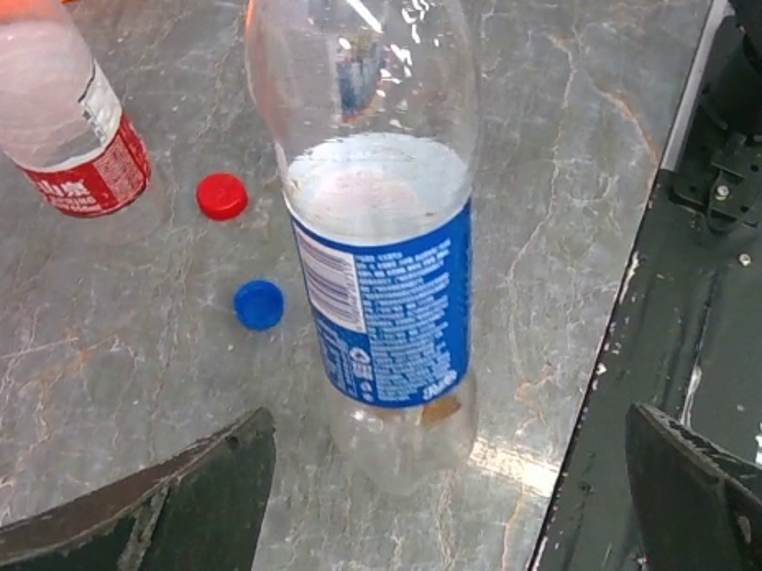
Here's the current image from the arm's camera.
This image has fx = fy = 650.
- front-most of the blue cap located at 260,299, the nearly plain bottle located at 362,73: the nearly plain bottle
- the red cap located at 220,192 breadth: 0.030 m
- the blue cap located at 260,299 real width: 0.030 m
